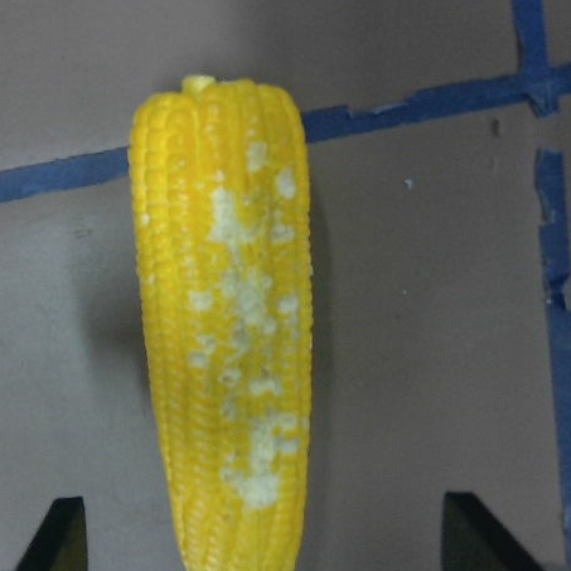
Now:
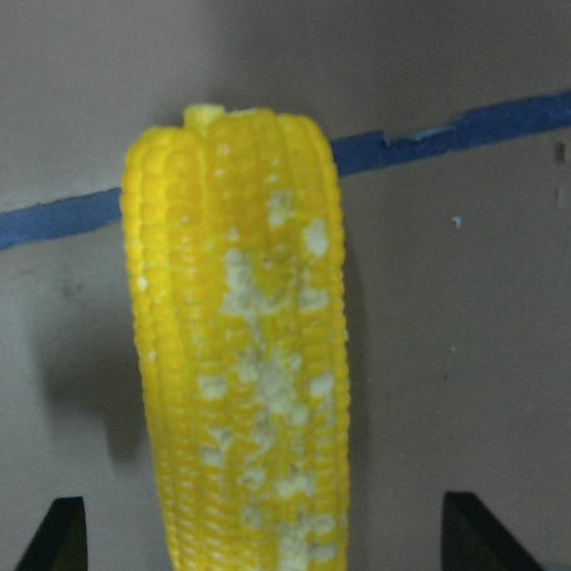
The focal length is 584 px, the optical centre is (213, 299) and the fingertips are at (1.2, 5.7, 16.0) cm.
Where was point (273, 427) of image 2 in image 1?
[248, 335]
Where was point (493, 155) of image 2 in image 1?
[439, 128]
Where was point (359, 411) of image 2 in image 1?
[325, 343]
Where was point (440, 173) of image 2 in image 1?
[395, 142]
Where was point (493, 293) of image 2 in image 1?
[438, 245]
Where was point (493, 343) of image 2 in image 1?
[438, 288]
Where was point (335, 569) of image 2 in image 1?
[297, 463]
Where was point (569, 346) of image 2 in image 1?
[502, 292]
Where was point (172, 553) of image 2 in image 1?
[163, 450]
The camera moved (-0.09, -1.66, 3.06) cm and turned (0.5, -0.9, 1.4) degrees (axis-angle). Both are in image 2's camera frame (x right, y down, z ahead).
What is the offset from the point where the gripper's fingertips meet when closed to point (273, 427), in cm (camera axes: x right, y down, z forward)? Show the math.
Match in image 1: (248, 335)
Lens distortion: small
Corrected for the turn = (248, 335) rotated by (-0.5, 0.9, -1.4) degrees = (258, 339)
Shift in y = 339 - 427 = -88 px
Pixels from centre = 339 - 299 = 40 px
Depth = (focal length * move down - pixels from centre * move ahead) / shift = (584 * (-1.66) - 40 * 3.06) / (-88) = (-969.44 - 122.4) / (-88) = -1091.84 / (-88) = 12.4 cm
Right of the camera = (x - centre x) * depth / focal length = (273 - 213) * 12.4 / 584 = 1.3 cm
Down from the camera = (y - centre y) * depth / focal length = (427 - 299) * 12.4 / 584 = 2.7 cm
From the fingertips = (right, down, depth) - fingertips = (1.3, 2.7, 12.4) - (1.2, 5.7, 16.0) = (0.1, -3.0, -3.6) cm
Between the fingers? no
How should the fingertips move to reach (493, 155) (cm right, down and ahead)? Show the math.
Match in image 1: (439, 128)
Lens distortion: small
Corrected for the turn = (439, 128) rotated by (-0.5, 0.9, -1.4) degrees = (445, 127)
Shift in x = 445 - 493 = -48 px
Pixels from centre = 445 - 213 = 232 px
Depth = (focal length * move right - pixels from centre * move ahead) / shift = (584 * (-0.09) - 232 * 3.06) / (-48) = (-52.56 - 709.92) / (-48) = -762.48 / (-48) = 15.9 cm
Right of the camera = (x - centre x) * depth / focal length = (493 - 213) * 15.9 / 584 = 7.6 cm
Down from the camera = (y - centre y) * depth / focal length = (155 - 299) * 15.9 / 584 = -3.9 cm
From the fingertips = (right, down, depth) - fingertips = (7.6, -3.9, 15.9) - (1.2, 5.7, 16.0) = (6.4, -9.6, -0.1) cm
Between the fingers? no
